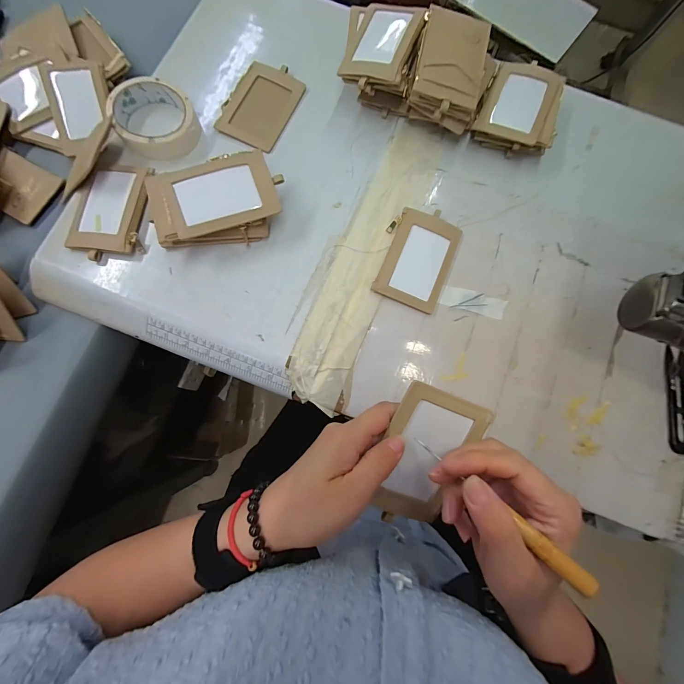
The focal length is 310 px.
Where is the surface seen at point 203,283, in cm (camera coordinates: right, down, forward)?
(-15.4, -6.5, 34.8)

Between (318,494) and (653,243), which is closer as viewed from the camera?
(318,494)

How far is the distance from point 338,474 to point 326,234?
10.50 inches

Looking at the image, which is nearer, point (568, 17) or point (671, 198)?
point (671, 198)

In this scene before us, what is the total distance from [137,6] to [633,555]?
6.932ft

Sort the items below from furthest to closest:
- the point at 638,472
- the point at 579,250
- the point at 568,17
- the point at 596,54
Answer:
the point at 596,54, the point at 568,17, the point at 579,250, the point at 638,472

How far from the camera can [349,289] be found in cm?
35.6

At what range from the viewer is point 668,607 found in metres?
0.960

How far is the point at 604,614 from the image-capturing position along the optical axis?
1076mm

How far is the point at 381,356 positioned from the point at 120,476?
24.01 inches

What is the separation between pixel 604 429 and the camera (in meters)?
0.336

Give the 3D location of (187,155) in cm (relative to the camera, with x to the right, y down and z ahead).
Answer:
(-18.7, -22.6, 38.0)

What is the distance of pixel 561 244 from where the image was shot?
36.9 cm

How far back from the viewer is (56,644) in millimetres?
186

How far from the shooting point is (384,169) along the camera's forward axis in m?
0.386

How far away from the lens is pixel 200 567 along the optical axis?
220mm

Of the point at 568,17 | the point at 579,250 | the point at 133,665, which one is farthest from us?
the point at 568,17

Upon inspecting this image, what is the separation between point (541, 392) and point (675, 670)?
50.88 inches

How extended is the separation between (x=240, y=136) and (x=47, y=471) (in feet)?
1.526

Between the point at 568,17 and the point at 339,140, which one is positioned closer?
the point at 339,140

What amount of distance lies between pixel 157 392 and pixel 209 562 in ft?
1.750

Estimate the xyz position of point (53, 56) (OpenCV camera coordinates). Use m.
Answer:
(-0.361, -0.357, 0.393)

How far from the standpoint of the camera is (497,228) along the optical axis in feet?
1.221
